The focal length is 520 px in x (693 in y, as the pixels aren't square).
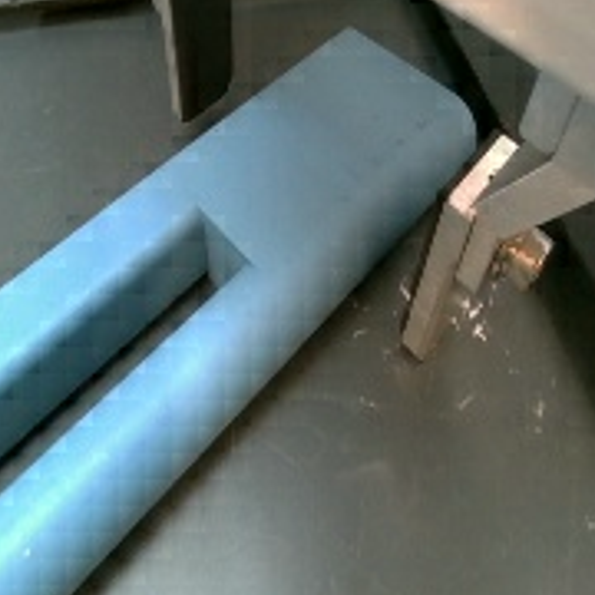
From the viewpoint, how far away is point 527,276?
10.9cm

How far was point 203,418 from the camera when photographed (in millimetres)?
106

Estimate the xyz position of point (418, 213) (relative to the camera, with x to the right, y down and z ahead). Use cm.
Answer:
(3.2, -1.7, 14.1)

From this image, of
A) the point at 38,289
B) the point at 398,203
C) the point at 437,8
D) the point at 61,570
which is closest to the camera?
the point at 61,570

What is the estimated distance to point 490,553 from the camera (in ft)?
0.355

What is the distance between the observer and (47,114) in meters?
0.176

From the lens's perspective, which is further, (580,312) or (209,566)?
(580,312)

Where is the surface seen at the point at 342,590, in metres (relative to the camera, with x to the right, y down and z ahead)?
(0.009, 0.044, 0.104)

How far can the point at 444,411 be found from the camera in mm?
124

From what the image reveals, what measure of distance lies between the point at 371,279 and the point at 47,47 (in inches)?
5.78

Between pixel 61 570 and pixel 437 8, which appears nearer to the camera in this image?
pixel 61 570

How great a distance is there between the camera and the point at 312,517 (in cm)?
11.1

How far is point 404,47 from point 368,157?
7.8 cm

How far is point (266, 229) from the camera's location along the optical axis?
0.124 metres

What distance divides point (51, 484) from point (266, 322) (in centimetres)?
4.9

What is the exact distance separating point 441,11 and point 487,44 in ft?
0.125

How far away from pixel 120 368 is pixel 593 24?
108 mm

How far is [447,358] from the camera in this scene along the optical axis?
131 mm

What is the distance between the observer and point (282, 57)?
19.4 centimetres

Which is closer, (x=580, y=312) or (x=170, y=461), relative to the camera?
(x=170, y=461)

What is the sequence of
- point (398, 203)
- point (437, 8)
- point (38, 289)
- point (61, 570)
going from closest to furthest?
1. point (61, 570)
2. point (38, 289)
3. point (398, 203)
4. point (437, 8)

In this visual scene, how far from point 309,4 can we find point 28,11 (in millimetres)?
113

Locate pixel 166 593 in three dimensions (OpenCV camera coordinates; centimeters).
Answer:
(-2.6, 4.5, 10.2)
